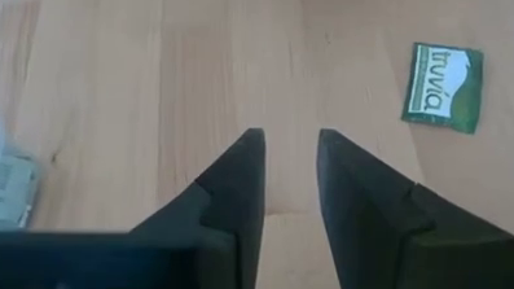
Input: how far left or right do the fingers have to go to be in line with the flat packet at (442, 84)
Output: Estimate: 9.6cm to the right.
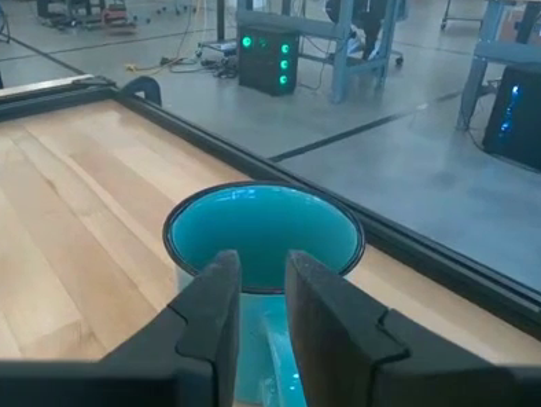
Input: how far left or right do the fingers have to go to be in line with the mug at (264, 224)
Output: Estimate: 2.2cm to the right.
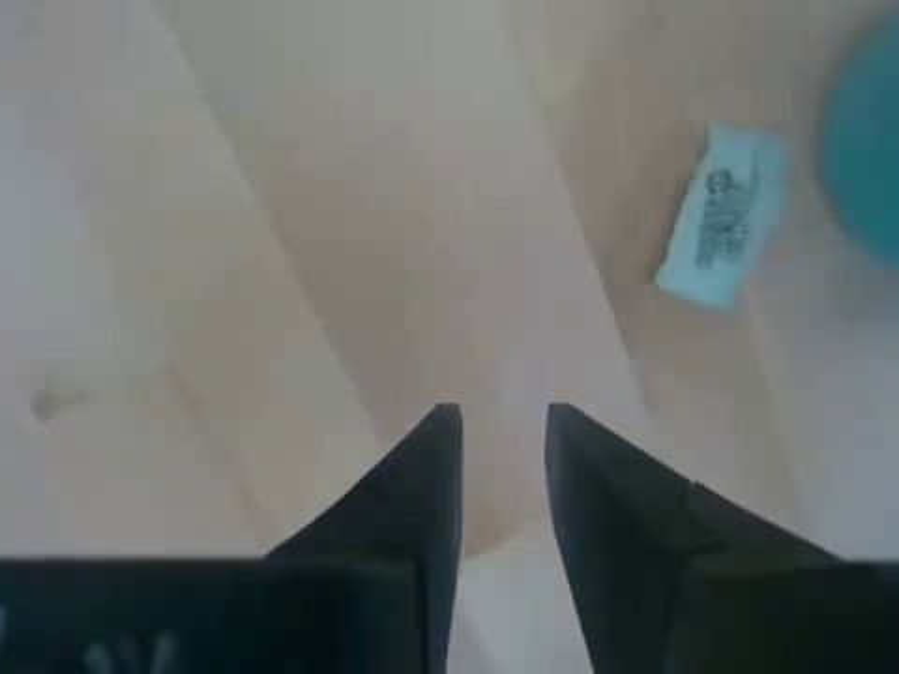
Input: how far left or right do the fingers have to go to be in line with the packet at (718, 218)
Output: Estimate: 8.6cm to the right.
